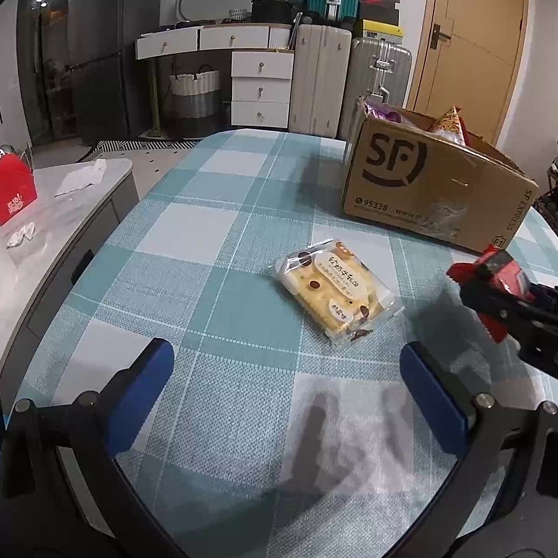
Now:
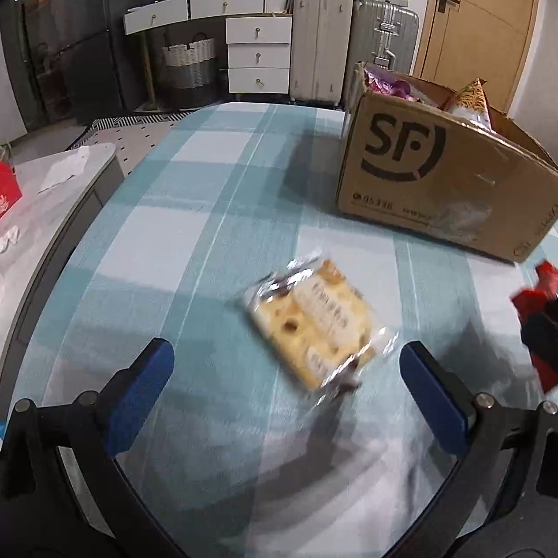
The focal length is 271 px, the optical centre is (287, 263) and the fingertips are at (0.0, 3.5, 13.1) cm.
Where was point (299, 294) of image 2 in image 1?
[318, 264]
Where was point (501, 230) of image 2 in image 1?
[477, 226]
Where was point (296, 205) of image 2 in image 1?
[309, 208]
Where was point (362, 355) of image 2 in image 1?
[372, 310]
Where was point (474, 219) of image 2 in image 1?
[453, 217]
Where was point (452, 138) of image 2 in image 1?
[432, 151]
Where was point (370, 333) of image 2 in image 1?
[376, 294]
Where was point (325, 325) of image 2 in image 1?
[341, 285]
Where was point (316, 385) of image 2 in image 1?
[337, 326]
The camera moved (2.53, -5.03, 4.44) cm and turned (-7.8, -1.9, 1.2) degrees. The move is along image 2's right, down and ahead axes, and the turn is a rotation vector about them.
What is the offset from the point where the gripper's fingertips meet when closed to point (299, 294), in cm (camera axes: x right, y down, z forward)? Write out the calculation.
Same point in image 1: (318, 264)
Lens distortion: small
Corrected for the turn = (318, 264) rotated by (7.8, 1.9, -1.2) degrees = (327, 226)
Shift in y = 226 - 294 = -68 px
Pixels from centre = 226 - 263 = -37 px
Depth = (focal length * move down - pixels from centre * move ahead) / shift = (271 * (-5.03) - (-37) * 4.44) / (-68) = (-1363.13 - (-164.28)) / (-68) = -1198.85 / (-68) = 17.6 cm
Right of the camera = (x - centre x) * depth / focal length = (299 - 287) * 17.6 / 271 = 0.8 cm
Down from the camera = (y - centre y) * depth / focal length = (294 - 263) * 17.6 / 271 = 2.0 cm
Offset = (right, down, depth) - fingertips = (0.8, 2.0, 17.6) - (0.0, 3.5, 13.1) = (0.8, -1.5, 4.5) cm
Between the fingers? no
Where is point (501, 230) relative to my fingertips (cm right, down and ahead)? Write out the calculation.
Same point in image 1: (477, 226)
Lens distortion: too large to triangulate
Depth ~ 18.7 cm
Right of the camera ~ 19.4 cm
Down from the camera ~ -3.0 cm
Offset = (right, down, depth) - fingertips = (19.4, -3.0, 18.7) - (0.0, 3.5, 13.1) = (19.4, -6.5, 5.6) cm
Between the fingers? no
